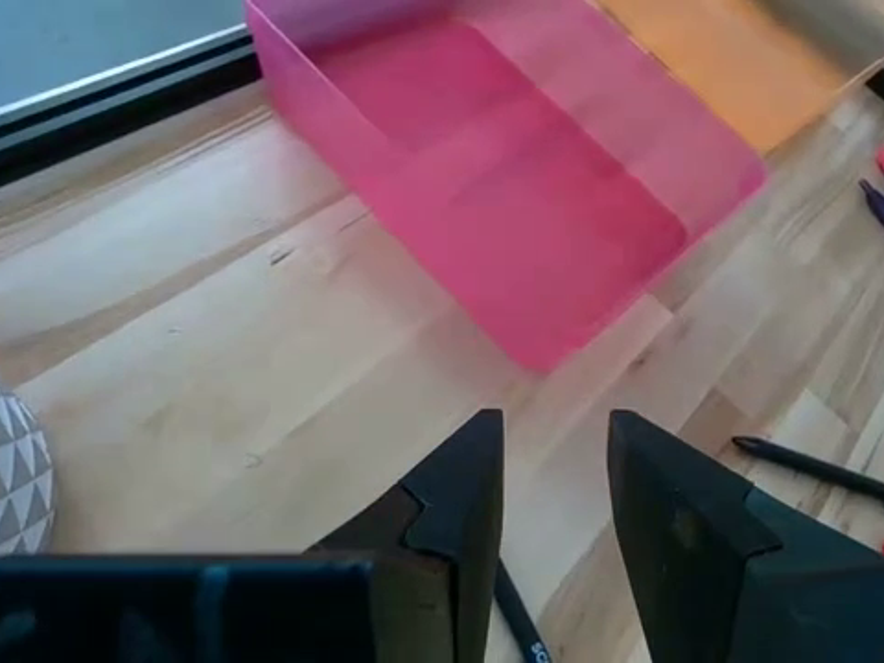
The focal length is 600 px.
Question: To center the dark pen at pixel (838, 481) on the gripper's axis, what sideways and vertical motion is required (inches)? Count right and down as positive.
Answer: [7, 5]

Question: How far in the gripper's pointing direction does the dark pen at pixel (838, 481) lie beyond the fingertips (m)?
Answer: 0.19

